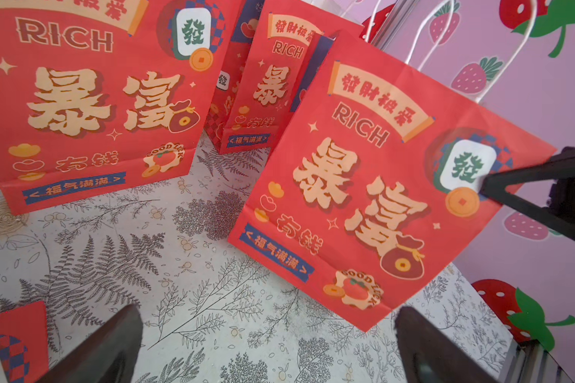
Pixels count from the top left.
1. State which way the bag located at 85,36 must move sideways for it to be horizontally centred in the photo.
right
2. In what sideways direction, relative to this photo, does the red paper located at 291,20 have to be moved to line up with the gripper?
left
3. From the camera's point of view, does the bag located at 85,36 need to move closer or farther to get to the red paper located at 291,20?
farther
